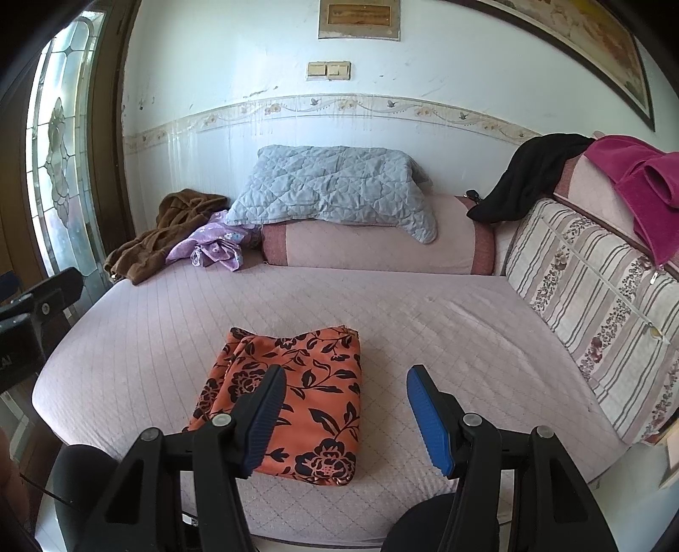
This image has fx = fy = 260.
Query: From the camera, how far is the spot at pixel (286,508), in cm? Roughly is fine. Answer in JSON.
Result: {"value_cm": 25}
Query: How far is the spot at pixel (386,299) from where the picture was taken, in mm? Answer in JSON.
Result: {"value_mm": 669}
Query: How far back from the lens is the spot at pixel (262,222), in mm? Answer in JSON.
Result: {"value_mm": 751}
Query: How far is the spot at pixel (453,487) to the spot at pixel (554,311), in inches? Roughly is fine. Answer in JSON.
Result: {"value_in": 22}
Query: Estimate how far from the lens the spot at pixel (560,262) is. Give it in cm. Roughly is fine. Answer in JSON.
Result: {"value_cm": 53}
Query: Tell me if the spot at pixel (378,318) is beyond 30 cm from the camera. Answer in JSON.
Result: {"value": true}
